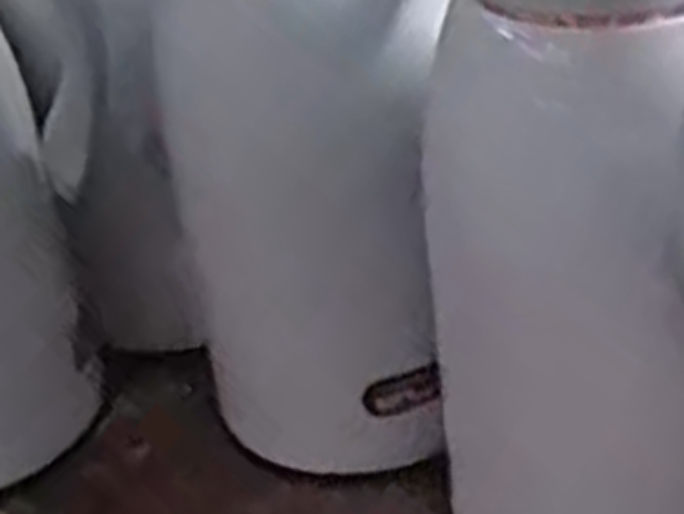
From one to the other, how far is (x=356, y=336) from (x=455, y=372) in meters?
0.07

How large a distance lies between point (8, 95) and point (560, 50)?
270 millimetres

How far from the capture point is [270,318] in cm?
61.2

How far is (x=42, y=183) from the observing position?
2.102 feet

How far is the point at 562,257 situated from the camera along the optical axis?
1.670ft

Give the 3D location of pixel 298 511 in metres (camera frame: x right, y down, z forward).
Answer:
(-0.019, 0.111, 0.630)

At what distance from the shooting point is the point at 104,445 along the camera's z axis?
0.67m

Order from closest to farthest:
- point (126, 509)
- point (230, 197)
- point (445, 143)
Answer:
point (445, 143)
point (230, 197)
point (126, 509)

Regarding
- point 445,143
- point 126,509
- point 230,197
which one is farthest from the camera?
point 126,509

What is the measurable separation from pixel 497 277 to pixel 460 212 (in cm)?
2.7

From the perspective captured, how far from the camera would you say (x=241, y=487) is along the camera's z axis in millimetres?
643

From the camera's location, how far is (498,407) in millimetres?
544

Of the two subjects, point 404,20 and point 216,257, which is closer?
point 404,20

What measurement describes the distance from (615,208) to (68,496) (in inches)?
12.01

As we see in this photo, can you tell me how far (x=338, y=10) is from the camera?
538mm

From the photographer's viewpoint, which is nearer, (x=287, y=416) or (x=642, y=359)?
(x=642, y=359)

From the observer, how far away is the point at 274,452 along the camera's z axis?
63.4 centimetres

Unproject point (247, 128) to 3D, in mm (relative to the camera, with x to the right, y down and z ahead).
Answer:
(-38, -51, 575)

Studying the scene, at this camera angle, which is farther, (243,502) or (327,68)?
(243,502)

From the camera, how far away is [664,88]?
45.1cm

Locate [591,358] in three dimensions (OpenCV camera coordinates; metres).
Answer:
(0.091, 0.037, 0.520)

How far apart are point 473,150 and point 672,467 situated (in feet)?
0.46
